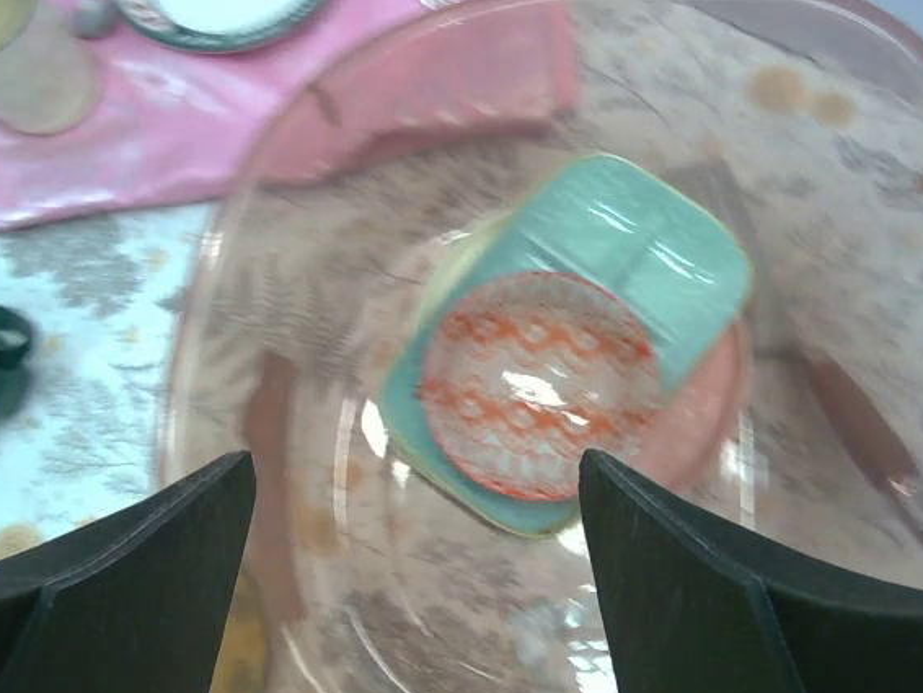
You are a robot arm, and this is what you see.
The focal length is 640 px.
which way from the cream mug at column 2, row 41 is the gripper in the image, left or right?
Right.
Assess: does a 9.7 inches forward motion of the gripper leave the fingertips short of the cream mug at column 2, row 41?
Yes.
